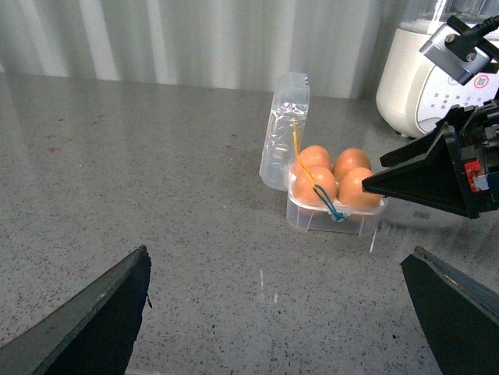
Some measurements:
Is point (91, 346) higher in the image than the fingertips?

no

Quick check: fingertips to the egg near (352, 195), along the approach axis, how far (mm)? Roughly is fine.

178 mm

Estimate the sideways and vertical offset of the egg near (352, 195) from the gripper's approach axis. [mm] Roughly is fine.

91 mm right and 82 mm down

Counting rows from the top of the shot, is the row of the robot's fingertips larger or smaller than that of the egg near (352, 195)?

larger

